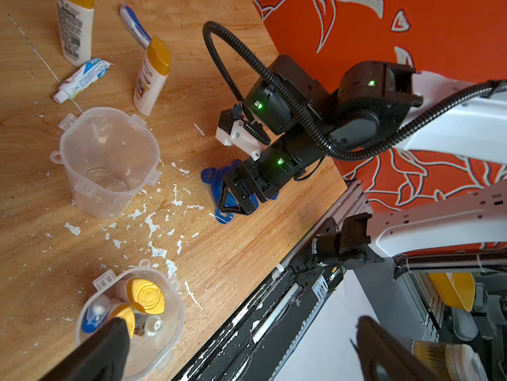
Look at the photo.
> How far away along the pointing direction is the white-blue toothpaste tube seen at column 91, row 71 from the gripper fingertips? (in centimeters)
The white-blue toothpaste tube seen at column 91, row 71: 31.9 cm.
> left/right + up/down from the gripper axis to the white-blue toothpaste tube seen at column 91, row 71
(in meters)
Go 0.222 m to the left and 0.091 m up.
